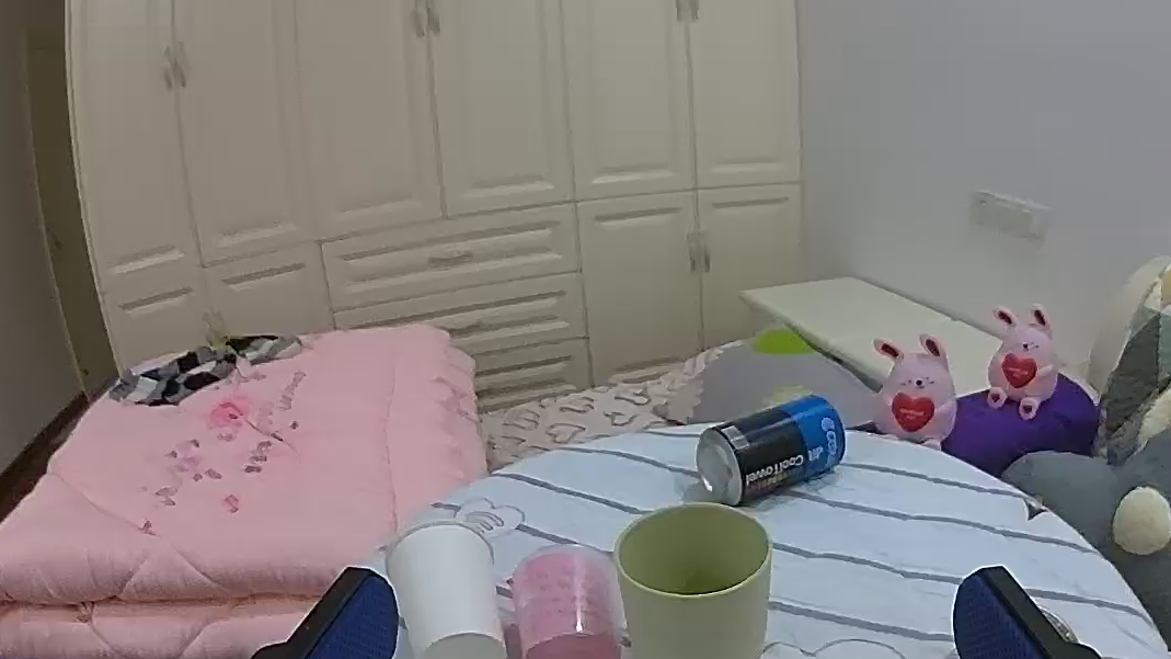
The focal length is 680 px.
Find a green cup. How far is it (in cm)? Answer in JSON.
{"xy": [695, 565], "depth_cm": 35.8}
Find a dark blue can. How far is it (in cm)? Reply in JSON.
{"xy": [768, 451], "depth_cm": 51.3}
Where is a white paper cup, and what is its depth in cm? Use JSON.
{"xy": [439, 565], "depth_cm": 37.2}
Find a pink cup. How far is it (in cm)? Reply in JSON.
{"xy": [561, 589], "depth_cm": 36.3}
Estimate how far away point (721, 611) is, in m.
0.298
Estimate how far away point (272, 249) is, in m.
1.711
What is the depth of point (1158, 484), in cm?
72.1
